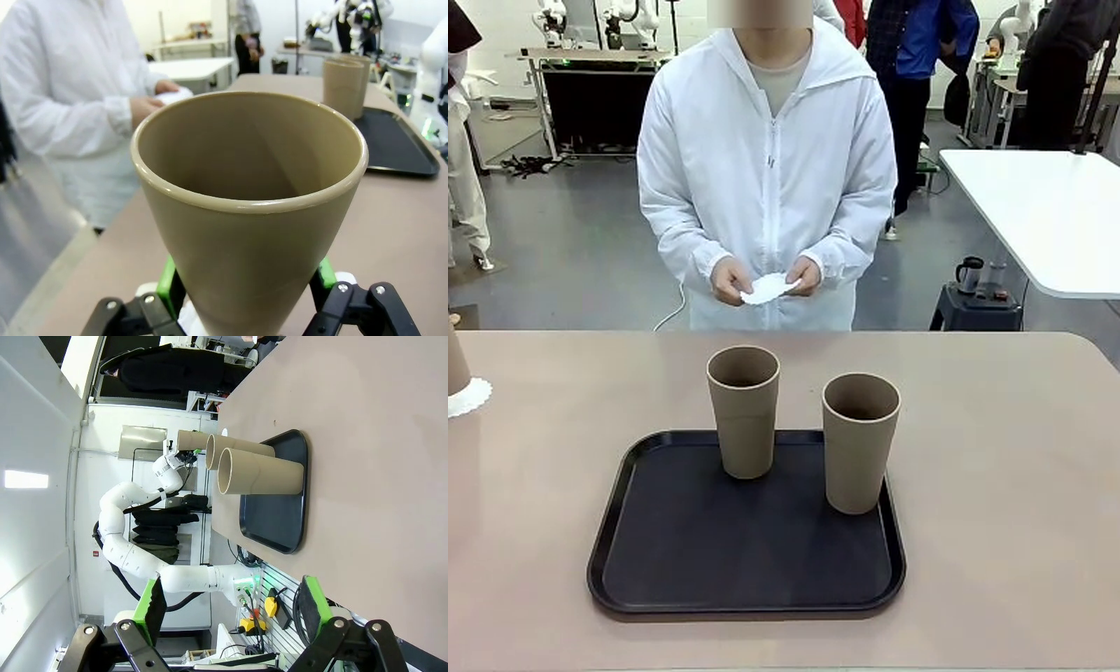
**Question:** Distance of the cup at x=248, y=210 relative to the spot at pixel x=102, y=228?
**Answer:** 0.721 metres

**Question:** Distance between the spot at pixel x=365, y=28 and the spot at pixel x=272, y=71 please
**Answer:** 2.390 metres

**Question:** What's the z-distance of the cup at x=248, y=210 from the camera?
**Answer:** 0.057 metres

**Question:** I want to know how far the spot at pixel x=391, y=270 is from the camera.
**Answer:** 0.234 metres

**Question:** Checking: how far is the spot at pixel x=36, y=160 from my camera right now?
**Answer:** 2.524 metres

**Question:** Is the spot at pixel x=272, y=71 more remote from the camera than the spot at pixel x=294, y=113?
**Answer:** Yes

